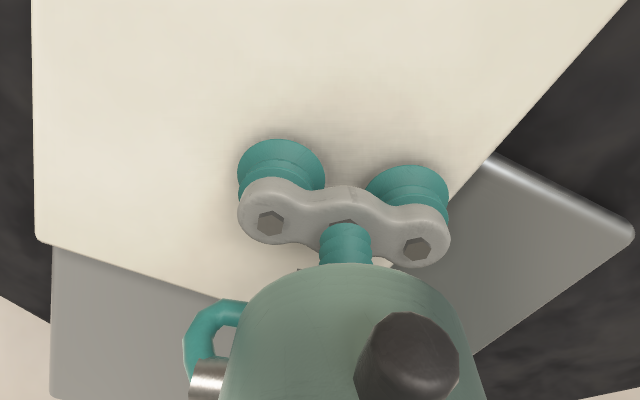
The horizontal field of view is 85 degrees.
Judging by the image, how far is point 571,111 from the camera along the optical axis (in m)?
0.147

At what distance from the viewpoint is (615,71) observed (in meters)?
0.137

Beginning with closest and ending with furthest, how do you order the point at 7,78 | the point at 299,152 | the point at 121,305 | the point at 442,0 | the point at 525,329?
the point at 442,0, the point at 299,152, the point at 7,78, the point at 121,305, the point at 525,329

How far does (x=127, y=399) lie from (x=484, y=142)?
1.057 feet

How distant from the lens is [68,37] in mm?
111

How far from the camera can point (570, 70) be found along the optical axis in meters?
0.138

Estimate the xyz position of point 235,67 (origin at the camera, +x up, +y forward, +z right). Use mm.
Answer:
(43, 114, -27)

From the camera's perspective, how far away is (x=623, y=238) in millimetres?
164

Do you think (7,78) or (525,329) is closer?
(7,78)

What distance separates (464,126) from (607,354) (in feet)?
0.787

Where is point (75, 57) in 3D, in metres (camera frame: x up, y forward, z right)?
(0.046, 0.115, -0.080)

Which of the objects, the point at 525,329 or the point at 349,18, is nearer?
the point at 349,18

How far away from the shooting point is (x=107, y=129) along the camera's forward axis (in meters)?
0.129

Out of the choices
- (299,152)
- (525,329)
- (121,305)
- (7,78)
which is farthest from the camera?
(525,329)

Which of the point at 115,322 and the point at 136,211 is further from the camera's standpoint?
the point at 115,322

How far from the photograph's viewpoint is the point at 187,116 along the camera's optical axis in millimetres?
125

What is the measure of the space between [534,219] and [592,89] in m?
0.057

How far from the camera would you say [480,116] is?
0.120 m

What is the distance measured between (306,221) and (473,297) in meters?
0.128

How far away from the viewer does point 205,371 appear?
2.64 inches

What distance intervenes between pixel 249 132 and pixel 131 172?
0.174 ft

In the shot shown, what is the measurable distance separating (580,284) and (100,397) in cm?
35.7

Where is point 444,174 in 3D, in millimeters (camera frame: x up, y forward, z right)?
(10, 134, 48)
